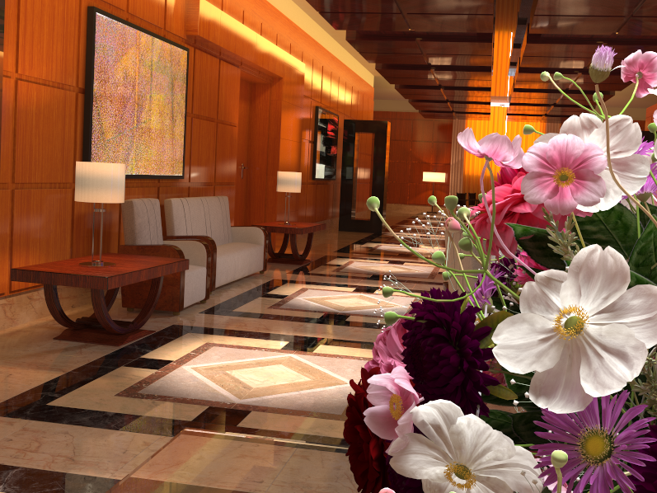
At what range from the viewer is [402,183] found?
90.4 ft

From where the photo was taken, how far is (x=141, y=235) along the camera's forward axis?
6.44 m

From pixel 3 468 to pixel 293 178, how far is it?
282 inches

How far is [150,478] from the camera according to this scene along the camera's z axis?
4.18 ft

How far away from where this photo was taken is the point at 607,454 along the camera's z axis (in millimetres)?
333

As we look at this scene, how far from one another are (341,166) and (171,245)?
1025 cm

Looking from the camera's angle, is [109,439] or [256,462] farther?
[109,439]

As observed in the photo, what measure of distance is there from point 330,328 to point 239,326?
75 centimetres

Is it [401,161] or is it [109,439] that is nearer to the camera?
[109,439]

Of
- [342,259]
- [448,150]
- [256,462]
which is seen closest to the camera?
[256,462]

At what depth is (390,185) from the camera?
27648 mm

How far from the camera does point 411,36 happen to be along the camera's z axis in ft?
34.6

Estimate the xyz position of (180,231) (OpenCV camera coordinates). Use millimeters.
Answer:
(-1516, -160, 7559)

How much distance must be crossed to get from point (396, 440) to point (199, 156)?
8.59 metres

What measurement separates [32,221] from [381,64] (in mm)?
9090

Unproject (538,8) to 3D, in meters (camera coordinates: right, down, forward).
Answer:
(2.40, -2.72, 8.13)

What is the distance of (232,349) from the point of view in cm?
526

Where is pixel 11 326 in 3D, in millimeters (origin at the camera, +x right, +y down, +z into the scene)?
(-2378, 593, 5652)

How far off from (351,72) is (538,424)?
1782 centimetres

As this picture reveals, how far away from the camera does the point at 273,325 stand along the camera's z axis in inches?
241

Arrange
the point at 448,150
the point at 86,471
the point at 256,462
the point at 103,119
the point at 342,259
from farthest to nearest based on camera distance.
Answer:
the point at 448,150 > the point at 342,259 > the point at 103,119 > the point at 86,471 > the point at 256,462

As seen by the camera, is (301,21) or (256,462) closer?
(256,462)

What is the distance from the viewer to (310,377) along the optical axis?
182 inches
